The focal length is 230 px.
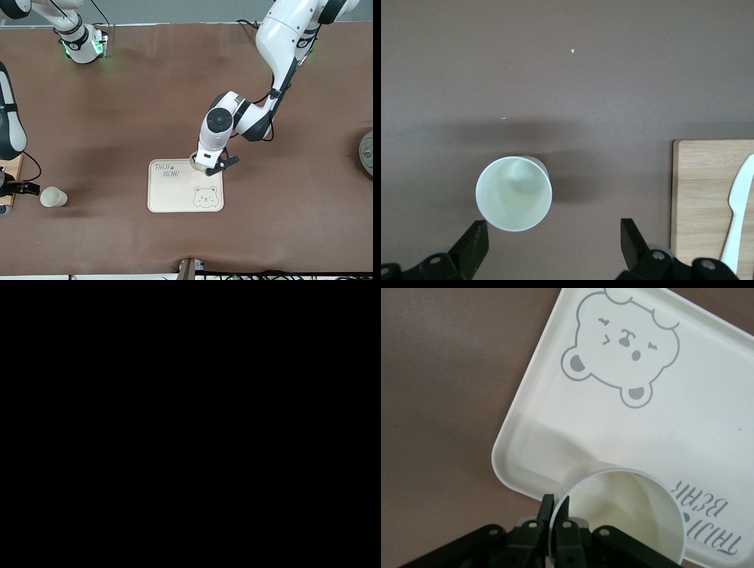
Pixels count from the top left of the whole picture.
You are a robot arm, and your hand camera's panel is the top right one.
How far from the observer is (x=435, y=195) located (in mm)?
300

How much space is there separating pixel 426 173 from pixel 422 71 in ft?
0.442

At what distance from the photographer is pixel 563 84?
0.965 ft

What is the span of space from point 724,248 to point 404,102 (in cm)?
46.3

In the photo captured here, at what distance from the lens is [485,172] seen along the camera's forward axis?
223 mm

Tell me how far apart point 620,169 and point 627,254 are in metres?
0.176

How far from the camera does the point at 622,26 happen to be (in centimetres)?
29.1

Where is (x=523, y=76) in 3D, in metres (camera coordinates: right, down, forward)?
(-0.059, -0.083, 0.293)

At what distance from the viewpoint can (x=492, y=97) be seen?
0.294 meters

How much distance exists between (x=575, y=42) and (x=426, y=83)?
201mm

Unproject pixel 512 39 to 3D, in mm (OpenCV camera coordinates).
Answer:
(-73, -131, 290)

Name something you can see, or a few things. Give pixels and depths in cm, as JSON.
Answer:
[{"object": "wooden board", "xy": [707, 192], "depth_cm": 29.2}, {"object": "white plastic knife", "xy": [738, 215], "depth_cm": 29.2}]

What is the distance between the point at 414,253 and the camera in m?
0.304

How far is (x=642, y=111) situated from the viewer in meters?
0.298

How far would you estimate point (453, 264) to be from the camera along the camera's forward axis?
10.4 cm
